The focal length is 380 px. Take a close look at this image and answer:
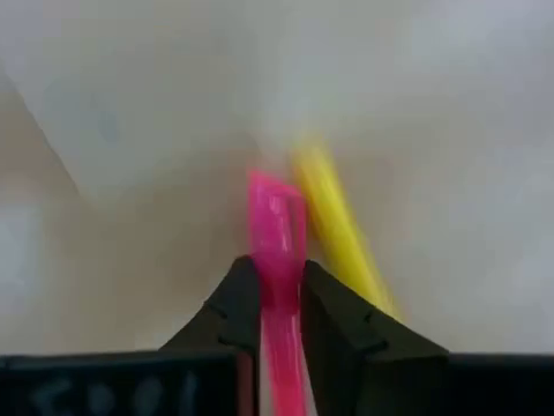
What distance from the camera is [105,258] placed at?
0.10 m

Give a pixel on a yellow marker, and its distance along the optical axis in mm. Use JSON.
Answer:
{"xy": [337, 232], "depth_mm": 107}

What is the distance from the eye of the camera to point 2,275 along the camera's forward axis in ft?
0.32

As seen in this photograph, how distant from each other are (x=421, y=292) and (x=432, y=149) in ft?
0.15

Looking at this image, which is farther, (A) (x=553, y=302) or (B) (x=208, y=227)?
(A) (x=553, y=302)

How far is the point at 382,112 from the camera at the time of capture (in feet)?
0.34

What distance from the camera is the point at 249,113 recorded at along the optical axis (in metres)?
0.10

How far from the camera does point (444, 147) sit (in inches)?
4.38

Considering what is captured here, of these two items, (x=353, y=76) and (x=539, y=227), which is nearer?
(x=353, y=76)

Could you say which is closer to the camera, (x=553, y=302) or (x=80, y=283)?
(x=80, y=283)

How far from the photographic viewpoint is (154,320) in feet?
0.36

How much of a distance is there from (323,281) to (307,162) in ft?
0.11

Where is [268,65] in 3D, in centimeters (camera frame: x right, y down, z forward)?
(-0.2, -3.7, 9.7)

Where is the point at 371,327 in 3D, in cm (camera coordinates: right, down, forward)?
(1.7, 2.2, 6.9)

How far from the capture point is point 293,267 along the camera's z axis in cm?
10.8

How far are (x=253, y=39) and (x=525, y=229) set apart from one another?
0.10 metres

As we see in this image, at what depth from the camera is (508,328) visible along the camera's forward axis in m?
0.13

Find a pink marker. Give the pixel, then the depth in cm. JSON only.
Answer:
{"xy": [277, 232], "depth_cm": 10.6}

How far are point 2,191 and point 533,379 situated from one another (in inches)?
4.48
